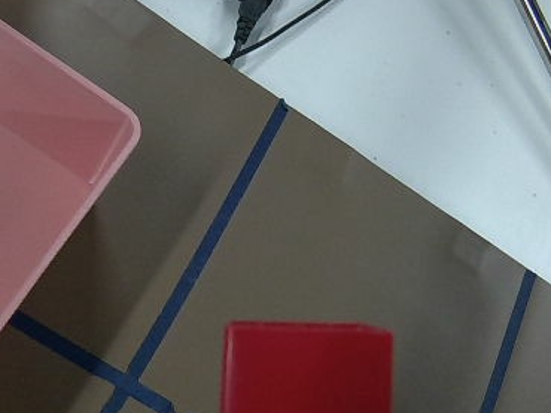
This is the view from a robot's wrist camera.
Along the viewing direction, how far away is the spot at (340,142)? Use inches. 20.9 in
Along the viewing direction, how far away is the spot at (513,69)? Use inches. 28.6 in
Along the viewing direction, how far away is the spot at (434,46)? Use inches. 27.5 in
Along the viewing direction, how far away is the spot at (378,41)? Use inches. 26.6 in
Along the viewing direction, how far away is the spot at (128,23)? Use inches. 19.5 in
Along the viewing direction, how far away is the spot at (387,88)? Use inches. 26.0 in
